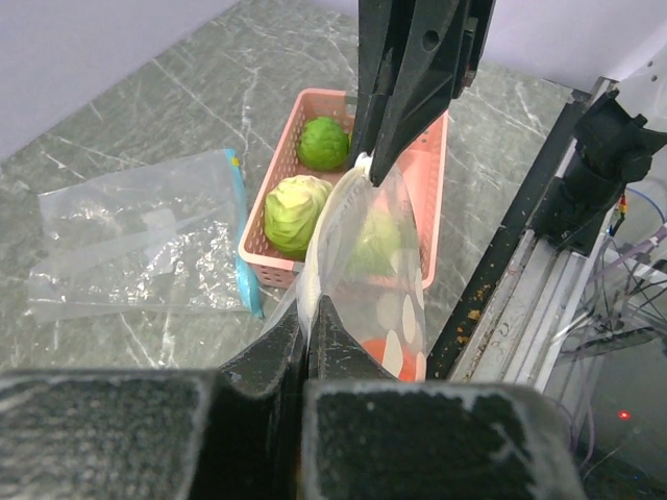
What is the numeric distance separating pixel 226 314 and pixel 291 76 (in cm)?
46.8

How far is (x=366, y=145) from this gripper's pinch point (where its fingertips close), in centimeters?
12.6

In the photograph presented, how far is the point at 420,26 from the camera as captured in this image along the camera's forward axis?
0.199 m

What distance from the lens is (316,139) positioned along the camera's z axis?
549 millimetres

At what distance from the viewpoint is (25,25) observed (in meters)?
0.585

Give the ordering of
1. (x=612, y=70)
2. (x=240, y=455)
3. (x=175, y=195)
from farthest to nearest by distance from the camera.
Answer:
(x=612, y=70), (x=175, y=195), (x=240, y=455)

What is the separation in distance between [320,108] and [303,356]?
54.5cm

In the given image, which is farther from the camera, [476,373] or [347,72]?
[347,72]

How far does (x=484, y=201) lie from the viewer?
0.570 metres

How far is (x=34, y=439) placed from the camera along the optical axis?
1.20 inches

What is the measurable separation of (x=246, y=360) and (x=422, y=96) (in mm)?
198

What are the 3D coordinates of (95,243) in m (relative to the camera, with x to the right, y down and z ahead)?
(-0.321, -0.013, 0.548)

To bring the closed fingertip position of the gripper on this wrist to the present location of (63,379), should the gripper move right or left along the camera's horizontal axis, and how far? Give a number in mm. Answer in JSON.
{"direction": "left", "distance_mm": 24}

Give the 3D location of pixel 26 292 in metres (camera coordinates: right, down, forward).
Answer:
(-0.387, 0.050, 0.510)

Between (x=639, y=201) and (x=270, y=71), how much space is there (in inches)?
25.61

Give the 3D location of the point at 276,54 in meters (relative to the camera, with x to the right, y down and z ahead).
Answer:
(-0.106, -0.378, 0.774)

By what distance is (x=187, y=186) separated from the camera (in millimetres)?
585

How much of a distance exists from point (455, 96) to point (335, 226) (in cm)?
13.3

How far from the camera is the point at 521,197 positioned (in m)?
0.580

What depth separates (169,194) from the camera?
1.912ft

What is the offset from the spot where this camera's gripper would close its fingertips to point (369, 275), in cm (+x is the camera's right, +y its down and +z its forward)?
(2.0, -0.6, 8.4)

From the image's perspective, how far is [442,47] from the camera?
0.222 meters

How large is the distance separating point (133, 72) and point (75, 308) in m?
0.485

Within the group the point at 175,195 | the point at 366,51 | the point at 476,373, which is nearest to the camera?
the point at 366,51

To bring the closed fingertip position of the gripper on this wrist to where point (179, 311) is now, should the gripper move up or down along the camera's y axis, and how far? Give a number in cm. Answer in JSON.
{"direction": "down", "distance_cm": 5.3}

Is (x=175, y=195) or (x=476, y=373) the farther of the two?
(x=175, y=195)

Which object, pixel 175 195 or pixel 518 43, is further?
pixel 518 43
